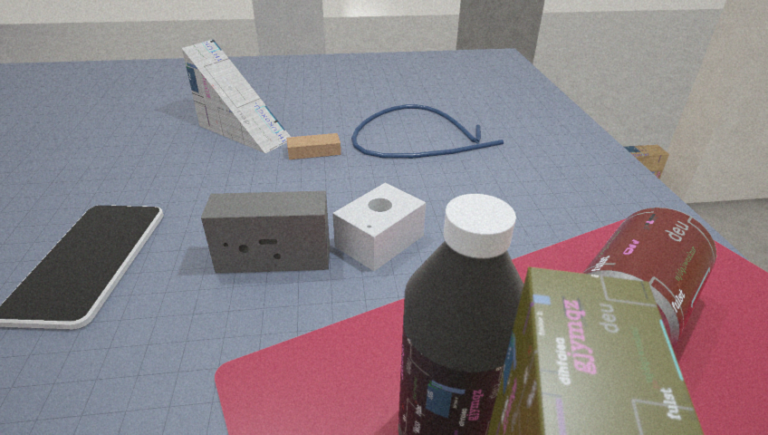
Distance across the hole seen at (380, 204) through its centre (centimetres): 2.3 centimetres
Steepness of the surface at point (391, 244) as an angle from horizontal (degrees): 90 deg
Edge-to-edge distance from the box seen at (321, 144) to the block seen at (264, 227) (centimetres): 16.6 centimetres
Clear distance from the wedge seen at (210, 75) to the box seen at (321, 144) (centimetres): 1.6 centimetres
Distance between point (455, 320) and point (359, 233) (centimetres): 21.7 centimetres
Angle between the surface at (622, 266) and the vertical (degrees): 73 deg
